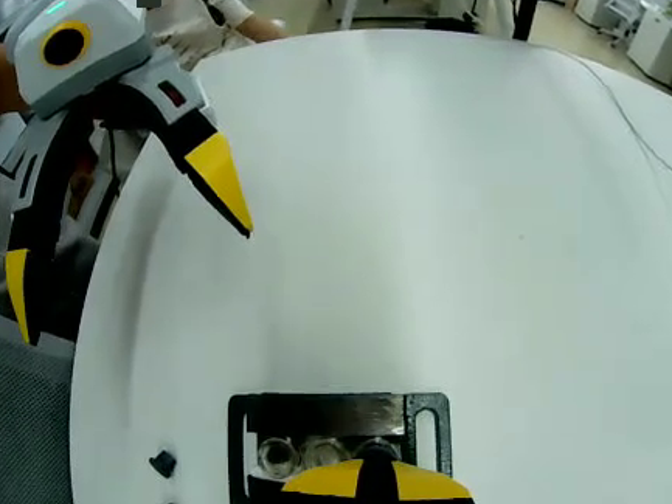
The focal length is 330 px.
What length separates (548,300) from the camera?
19.9 centimetres

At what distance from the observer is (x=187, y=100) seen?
0.460 feet

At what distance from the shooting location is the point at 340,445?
0.134 metres

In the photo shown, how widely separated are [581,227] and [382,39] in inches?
14.47

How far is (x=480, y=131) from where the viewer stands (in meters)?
0.287

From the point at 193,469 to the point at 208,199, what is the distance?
17.5 centimetres

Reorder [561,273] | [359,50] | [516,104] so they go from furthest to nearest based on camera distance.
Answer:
[359,50] > [516,104] > [561,273]

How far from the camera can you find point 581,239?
0.219m

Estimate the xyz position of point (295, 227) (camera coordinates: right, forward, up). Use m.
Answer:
(-0.031, 0.254, 0.020)

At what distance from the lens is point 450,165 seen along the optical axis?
26.7cm

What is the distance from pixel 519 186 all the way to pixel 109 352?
37.8 centimetres

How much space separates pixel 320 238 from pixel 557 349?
0.622 ft

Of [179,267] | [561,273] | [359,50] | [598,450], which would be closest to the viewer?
[598,450]

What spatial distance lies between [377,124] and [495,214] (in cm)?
14.2

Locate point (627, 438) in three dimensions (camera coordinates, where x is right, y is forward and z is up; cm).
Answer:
(20.9, 13.7, -12.5)

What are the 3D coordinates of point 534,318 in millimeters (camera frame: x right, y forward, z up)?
(136, 194, -42)

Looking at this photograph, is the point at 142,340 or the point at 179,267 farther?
the point at 179,267

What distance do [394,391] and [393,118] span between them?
0.821 ft

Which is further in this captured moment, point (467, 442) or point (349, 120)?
point (349, 120)

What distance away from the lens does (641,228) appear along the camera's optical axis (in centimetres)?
21.7

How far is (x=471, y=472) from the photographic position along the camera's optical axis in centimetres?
15.3

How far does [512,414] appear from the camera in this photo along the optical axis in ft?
0.545

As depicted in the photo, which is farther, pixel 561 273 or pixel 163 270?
pixel 163 270
